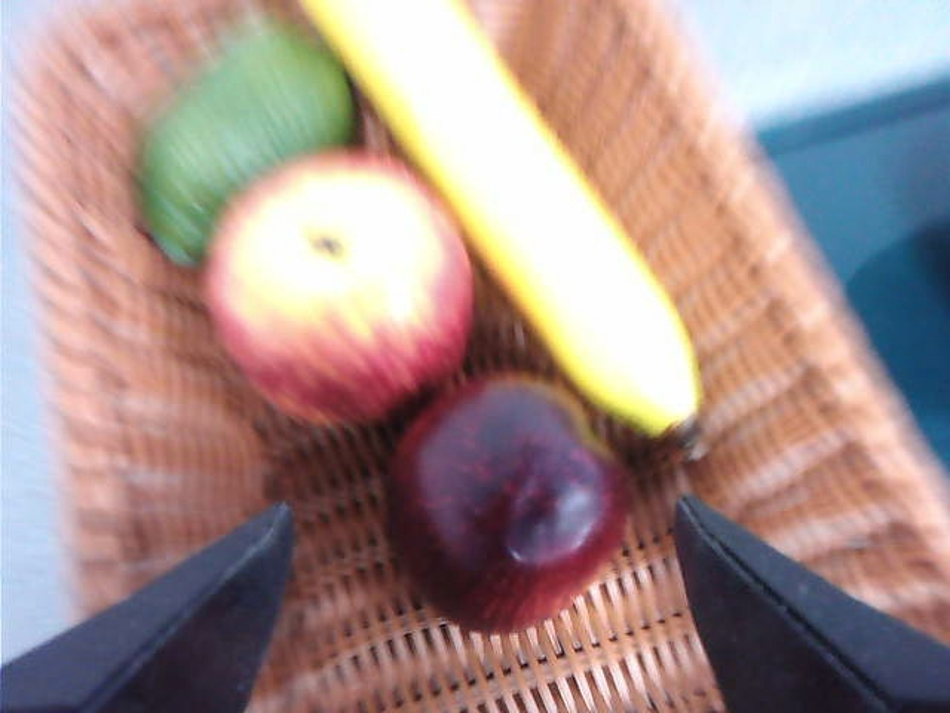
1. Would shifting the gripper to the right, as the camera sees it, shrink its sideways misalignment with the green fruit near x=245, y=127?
no
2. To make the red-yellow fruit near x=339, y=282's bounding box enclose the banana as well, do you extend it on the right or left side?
right
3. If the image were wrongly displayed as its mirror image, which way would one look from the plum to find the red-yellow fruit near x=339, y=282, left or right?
right
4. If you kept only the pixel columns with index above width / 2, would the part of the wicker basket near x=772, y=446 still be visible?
yes
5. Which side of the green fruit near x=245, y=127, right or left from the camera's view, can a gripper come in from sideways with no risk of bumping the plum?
left
